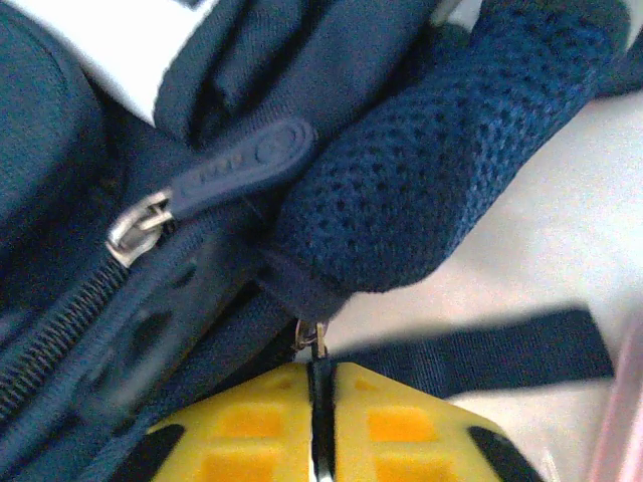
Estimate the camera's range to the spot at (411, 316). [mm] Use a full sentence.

The spot at (411, 316) is at a depth of 151mm.

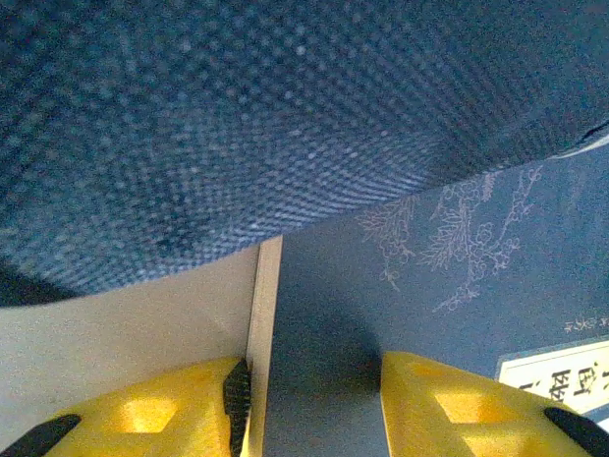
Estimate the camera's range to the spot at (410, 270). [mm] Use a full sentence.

The spot at (410, 270) is at a depth of 90mm.

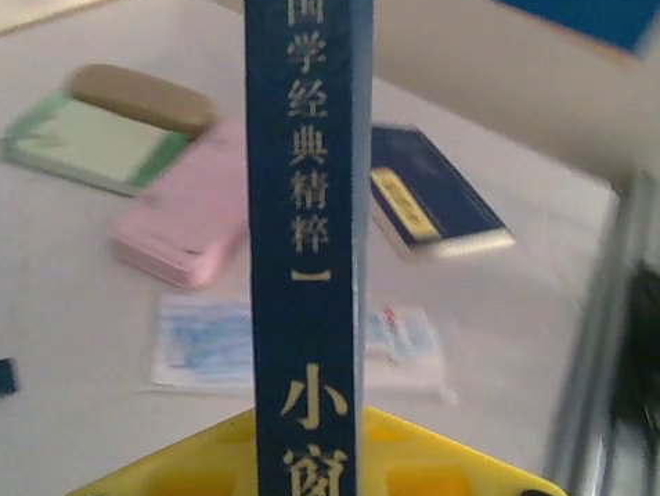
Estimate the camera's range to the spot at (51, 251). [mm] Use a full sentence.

The spot at (51, 251) is at a depth of 422mm.

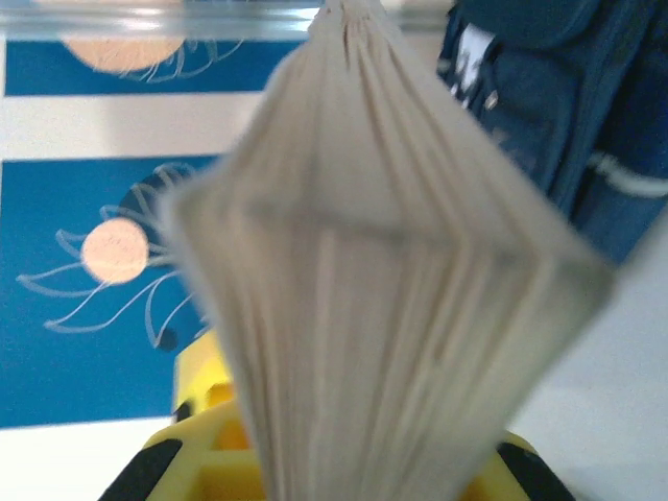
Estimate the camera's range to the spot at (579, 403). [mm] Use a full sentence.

The spot at (579, 403) is at a depth of 407mm.

